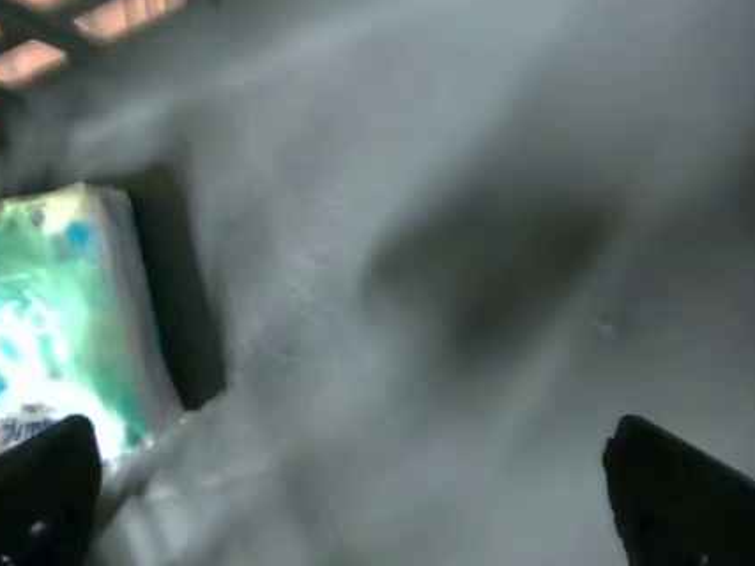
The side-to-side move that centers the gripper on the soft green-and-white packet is 3 in to the left.
